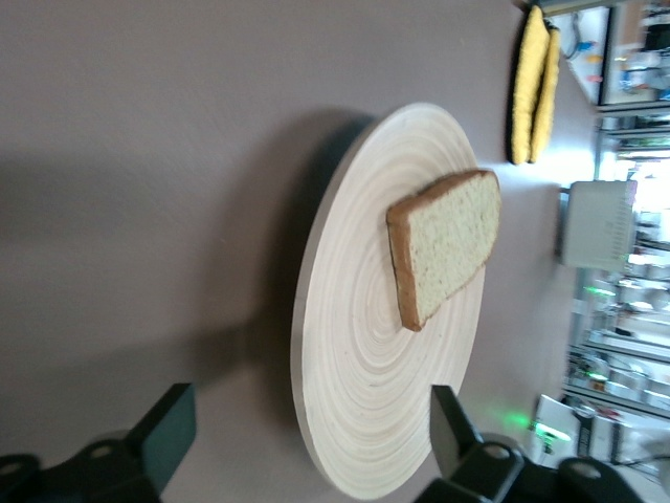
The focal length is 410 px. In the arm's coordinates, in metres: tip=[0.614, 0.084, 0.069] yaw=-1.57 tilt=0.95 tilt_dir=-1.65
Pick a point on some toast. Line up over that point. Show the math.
Toast: pixel (451, 246)
Where the gripper would land: (197, 366)
Gap right in the image ≈ 0.238 m
Gap up in the image ≈ 0.036 m
Image right, in the arm's axes = (cos(yaw), sin(yaw)) = (cos(-1.57), sin(-1.57)) = (0.001, -1.000)
Image up, in the arm's axes = (-sin(yaw), cos(yaw)) = (1.000, 0.001)
Move = gap right · image right + gap up · image up = 0.238 · (0.001, -1.000) + 0.036 · (1.000, 0.001) = (0.036, -0.238) m
Goal = tip + move = (0.614, 0.084) + (0.036, -0.238) = (0.650, -0.154) m
Distance to move = √(0.036² + (-0.238)²) = 0.241 m
Lined up to begin with (within 0.02 m)? 0.241 ≥ 0.02, so no
